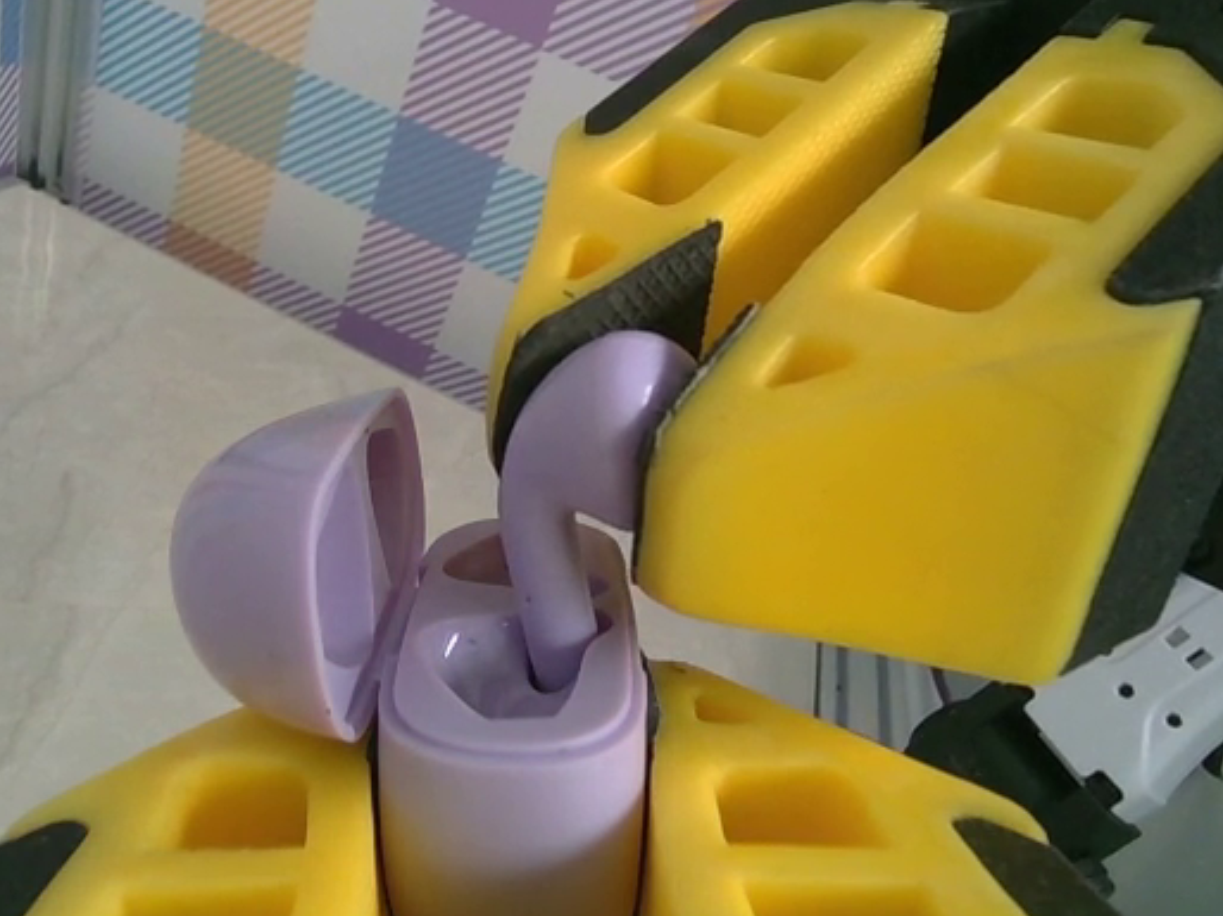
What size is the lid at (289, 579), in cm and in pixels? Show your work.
Real size ≈ 2.5 cm
Endpoints: (260, 711), (328, 406)
Size in pixels = sqrt((328 - 260)^2 + (711 - 406)^2) = 312 px
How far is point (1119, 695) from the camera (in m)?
0.376
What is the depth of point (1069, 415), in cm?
6.2
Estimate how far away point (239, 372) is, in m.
0.657
